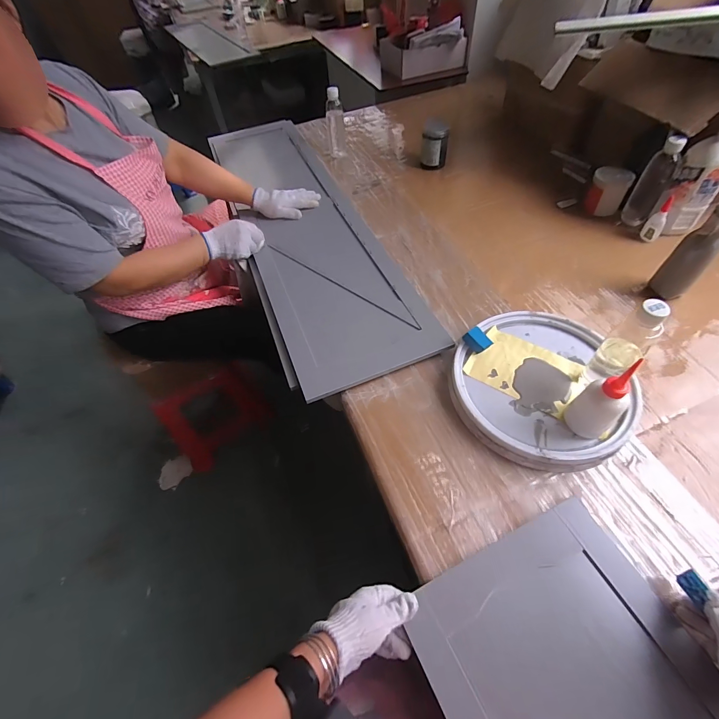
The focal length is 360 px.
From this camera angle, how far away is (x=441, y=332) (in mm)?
713

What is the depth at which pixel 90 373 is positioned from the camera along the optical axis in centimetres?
146.1

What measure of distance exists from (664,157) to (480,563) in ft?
3.06

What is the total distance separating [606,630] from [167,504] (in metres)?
1.49

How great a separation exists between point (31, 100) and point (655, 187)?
49.01 inches

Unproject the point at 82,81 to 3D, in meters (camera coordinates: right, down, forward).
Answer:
(-0.543, -0.545, 0.714)

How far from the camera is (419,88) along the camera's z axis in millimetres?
1608

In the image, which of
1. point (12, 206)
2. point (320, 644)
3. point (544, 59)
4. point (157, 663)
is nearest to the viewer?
point (320, 644)

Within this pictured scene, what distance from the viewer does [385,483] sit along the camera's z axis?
57.5cm

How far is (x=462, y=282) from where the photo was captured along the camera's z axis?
2.744 feet

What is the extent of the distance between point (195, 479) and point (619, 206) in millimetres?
1653

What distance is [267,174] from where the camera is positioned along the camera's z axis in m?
1.15

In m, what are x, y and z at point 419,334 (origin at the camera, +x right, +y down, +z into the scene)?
(0.120, -0.050, 0.723)

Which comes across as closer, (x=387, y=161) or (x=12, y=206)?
(x=12, y=206)

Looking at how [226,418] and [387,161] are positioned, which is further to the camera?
[226,418]

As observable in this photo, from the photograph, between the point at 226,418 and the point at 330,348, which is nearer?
the point at 330,348

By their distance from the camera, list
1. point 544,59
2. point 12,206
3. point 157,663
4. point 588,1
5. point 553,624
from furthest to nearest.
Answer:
point 157,663 > point 544,59 > point 588,1 > point 12,206 > point 553,624

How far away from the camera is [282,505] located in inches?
56.59

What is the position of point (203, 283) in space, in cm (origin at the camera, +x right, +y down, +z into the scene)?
(-41.7, -20.3, 97.7)

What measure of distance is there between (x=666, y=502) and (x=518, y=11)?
135.1cm

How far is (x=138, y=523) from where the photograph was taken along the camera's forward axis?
144.1cm

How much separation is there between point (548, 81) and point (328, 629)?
4.368ft

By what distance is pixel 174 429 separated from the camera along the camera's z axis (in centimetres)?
132.5
